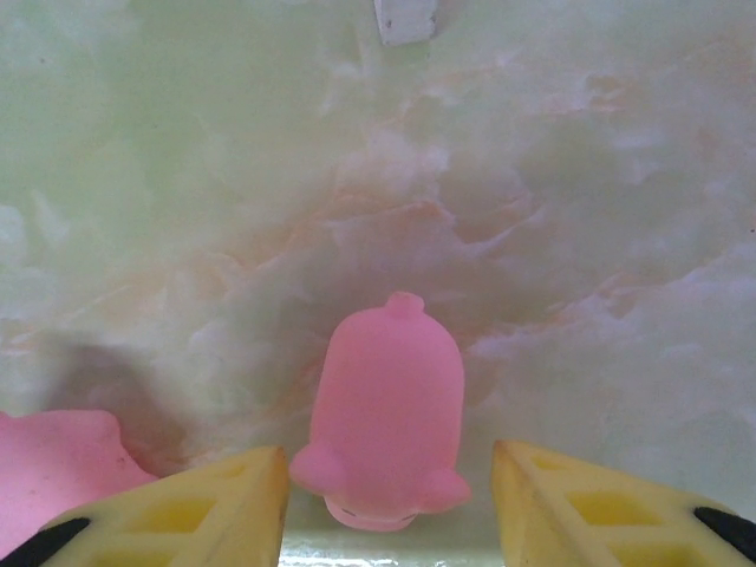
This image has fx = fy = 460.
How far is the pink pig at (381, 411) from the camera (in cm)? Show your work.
Real size ≈ 3.0 cm
Endpoints: (311, 415), (462, 408)
Size in pixels = √((462 - 311)² + (415 - 408)²) = 151 px
Depth = focal length · real size / size in pixels = 460 · 3.0 / 151 = 9.1 cm
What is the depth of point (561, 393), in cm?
10.8
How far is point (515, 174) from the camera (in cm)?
11.1
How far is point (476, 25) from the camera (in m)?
0.112
